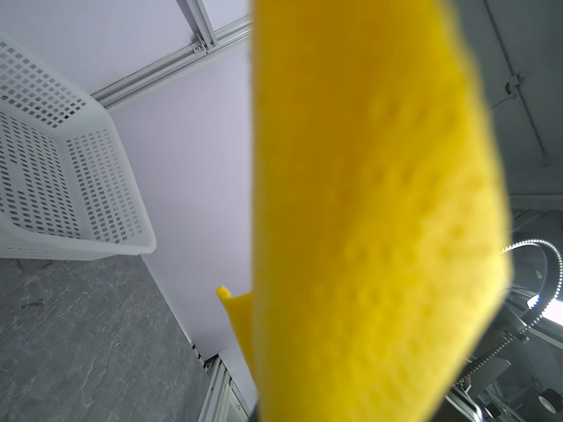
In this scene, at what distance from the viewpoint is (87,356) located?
0.38 meters

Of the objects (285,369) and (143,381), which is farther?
(143,381)

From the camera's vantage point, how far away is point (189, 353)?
60.6cm

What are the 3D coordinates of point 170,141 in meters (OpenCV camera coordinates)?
(-0.301, -0.178, 0.666)

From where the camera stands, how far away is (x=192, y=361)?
1.969 feet

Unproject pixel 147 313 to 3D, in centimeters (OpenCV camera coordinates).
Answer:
(-28.8, 20.8, 53.8)

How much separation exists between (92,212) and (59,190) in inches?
2.49

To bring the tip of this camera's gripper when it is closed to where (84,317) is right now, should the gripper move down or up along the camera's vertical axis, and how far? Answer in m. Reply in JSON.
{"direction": "down", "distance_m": 0.110}

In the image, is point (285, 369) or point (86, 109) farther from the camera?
point (86, 109)

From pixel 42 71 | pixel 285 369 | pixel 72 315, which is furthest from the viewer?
pixel 42 71

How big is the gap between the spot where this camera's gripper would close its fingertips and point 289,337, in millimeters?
38

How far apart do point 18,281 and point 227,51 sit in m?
0.62

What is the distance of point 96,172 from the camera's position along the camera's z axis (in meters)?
0.52

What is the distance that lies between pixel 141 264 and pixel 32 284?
246 mm

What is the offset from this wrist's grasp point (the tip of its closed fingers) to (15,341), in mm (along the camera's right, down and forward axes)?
(-326, 98, 216)

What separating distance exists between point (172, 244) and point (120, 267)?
0.17 metres

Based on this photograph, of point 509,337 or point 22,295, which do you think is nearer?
point 509,337

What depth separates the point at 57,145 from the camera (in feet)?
1.70

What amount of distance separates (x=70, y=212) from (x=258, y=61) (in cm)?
56.4

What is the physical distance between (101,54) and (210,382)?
2.536 feet

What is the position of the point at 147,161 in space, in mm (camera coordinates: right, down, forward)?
(-361, -127, 666)

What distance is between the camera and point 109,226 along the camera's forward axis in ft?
1.61

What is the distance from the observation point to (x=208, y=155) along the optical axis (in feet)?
2.22

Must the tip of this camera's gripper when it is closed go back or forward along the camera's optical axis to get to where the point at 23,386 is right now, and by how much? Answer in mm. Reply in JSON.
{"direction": "forward", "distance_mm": 203}

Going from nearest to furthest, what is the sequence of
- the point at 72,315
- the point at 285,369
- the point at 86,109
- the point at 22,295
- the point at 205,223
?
the point at 285,369 → the point at 22,295 → the point at 72,315 → the point at 86,109 → the point at 205,223

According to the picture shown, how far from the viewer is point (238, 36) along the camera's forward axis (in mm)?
638

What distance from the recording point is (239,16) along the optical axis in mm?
623
